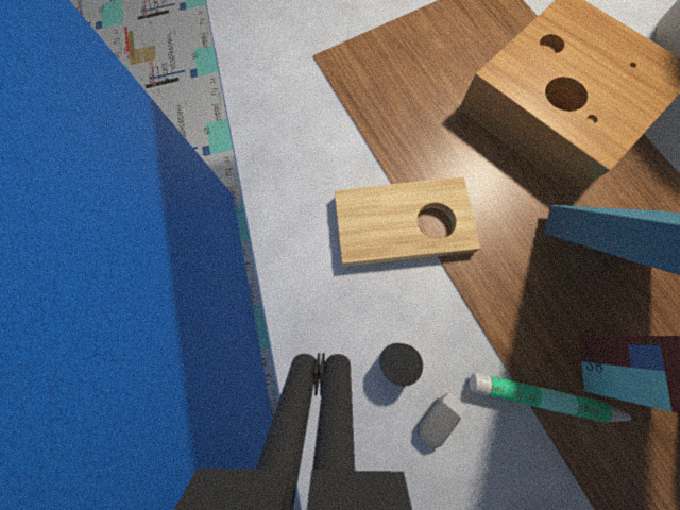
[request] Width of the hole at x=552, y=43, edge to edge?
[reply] About 2.2 cm
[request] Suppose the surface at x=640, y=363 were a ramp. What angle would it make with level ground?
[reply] About 90 deg
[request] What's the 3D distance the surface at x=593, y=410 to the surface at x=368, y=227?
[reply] About 22.3 cm
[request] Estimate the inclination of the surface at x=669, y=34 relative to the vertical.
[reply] About 3 deg
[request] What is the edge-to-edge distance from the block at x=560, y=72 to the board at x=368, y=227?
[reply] About 6.5 cm
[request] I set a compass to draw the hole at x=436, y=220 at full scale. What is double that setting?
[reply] About 3.5 cm
